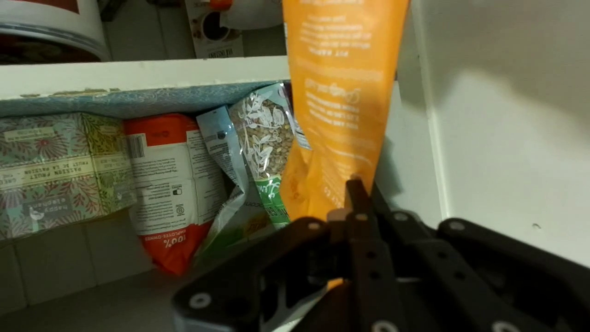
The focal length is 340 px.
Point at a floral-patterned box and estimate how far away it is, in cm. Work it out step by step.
Location: (66, 175)
Opposite edges: (60, 115), (68, 224)
Size in pixels = sqrt((68 - 60)**2 + (224 - 115)**2) = 109 px
Actual size ~ 9.2 cm
Depth = focal length * actual size / size in pixels = 340 * 9.2 / 109 = 28.7 cm
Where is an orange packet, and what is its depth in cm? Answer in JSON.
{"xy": [345, 31], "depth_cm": 13.9}
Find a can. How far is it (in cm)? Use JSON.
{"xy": [52, 33], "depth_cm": 25.2}
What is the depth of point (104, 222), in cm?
50.6
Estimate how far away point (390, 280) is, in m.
0.086
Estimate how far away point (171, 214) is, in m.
0.391
